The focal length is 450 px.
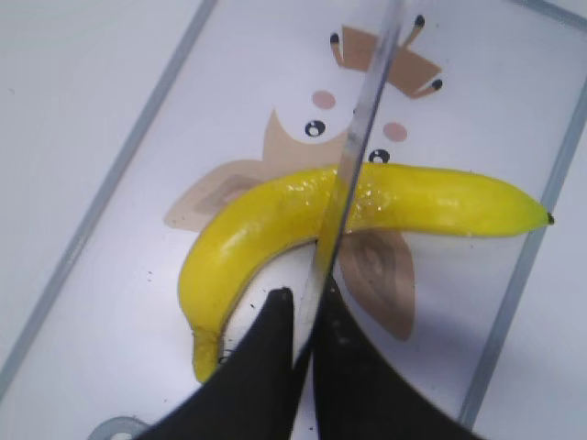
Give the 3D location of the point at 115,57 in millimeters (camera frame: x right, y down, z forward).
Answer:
(-102, -84, 255)

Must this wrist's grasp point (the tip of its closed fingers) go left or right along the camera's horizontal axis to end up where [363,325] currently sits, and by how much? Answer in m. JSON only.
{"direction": "right", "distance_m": 0.032}

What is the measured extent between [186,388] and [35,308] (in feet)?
0.294

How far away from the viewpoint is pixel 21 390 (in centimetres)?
23.1

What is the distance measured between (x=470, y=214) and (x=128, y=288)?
17.4 cm

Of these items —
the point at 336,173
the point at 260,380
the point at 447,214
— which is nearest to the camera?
the point at 260,380

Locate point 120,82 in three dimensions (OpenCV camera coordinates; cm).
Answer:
(-9.8, -7.0, 25.3)

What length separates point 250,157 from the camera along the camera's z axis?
24.3cm

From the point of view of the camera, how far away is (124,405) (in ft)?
0.748

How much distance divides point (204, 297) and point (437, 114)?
154mm

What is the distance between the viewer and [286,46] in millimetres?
250

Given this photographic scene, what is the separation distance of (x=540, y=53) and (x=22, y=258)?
0.301 meters

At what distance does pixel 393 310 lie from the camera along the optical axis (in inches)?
9.05

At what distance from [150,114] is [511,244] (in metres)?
0.203

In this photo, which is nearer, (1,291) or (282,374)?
(282,374)

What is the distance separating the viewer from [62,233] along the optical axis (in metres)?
0.243

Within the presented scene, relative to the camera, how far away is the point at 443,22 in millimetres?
251

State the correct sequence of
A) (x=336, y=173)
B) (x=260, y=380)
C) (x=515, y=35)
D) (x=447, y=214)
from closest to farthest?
(x=260, y=380) → (x=447, y=214) → (x=336, y=173) → (x=515, y=35)

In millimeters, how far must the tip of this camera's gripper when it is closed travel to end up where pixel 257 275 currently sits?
117

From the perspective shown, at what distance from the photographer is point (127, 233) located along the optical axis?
24.0 cm

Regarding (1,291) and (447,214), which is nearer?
(447,214)

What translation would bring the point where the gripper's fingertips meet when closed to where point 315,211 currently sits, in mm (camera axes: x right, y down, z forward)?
(7, -30, 95)

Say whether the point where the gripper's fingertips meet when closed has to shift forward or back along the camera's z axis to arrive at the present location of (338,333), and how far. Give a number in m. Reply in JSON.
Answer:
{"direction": "back", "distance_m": 0.026}

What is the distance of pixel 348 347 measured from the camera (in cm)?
8.8

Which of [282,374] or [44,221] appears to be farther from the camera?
[44,221]

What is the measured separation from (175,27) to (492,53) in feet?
0.577

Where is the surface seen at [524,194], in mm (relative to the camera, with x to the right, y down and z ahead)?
(109, -6, 216)
